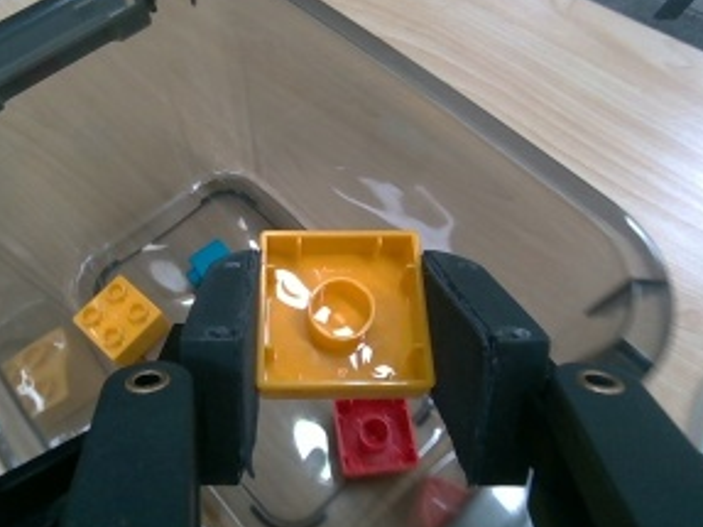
I'd like the distance from the camera to the yellow brick seen at (x=121, y=319). Answer: around 243 millimeters
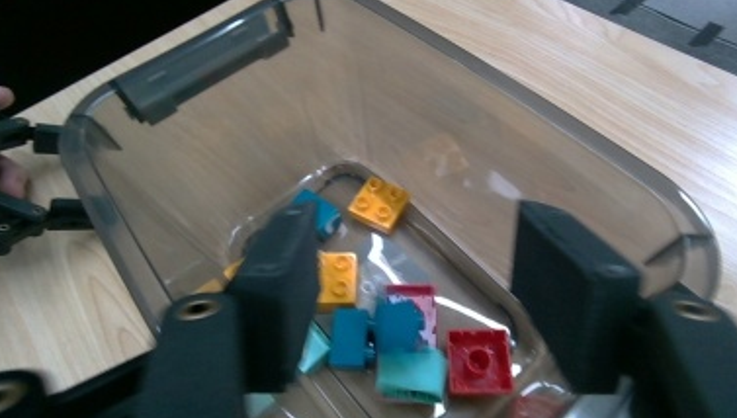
I'd like the distance from the camera to the orange brick seen at (x=380, y=204). Answer: around 285 millimeters
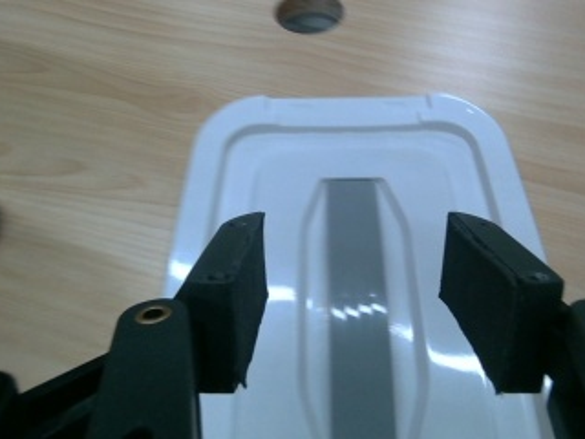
I'd like the distance from the camera to the spot at (x=399, y=344). Answer: around 167 millimeters
